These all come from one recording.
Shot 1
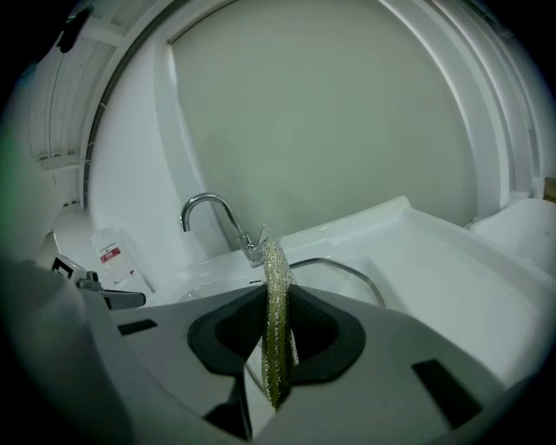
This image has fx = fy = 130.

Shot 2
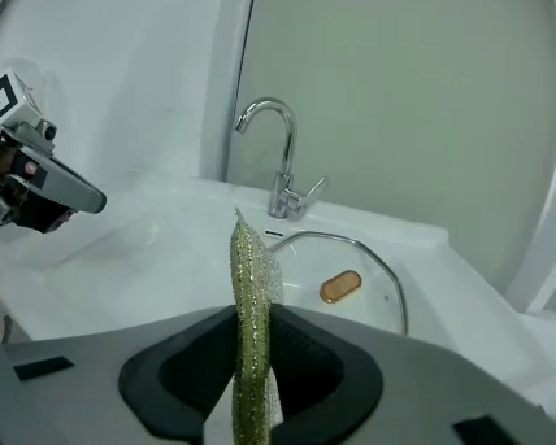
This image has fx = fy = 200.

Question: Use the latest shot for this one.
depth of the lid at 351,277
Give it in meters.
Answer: 0.305

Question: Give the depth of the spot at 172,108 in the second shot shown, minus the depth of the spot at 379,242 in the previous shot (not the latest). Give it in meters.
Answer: 0.182

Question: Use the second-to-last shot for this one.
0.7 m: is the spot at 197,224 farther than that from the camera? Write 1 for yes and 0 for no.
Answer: 0

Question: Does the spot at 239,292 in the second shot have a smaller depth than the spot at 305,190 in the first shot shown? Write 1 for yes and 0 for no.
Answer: 1

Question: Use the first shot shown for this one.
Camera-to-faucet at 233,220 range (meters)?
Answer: 0.363

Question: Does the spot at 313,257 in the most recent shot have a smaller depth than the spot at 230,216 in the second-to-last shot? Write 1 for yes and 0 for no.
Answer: 0

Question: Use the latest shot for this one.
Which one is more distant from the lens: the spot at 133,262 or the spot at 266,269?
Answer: spot at 133,262

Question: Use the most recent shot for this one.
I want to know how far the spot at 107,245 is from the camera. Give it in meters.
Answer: 0.289

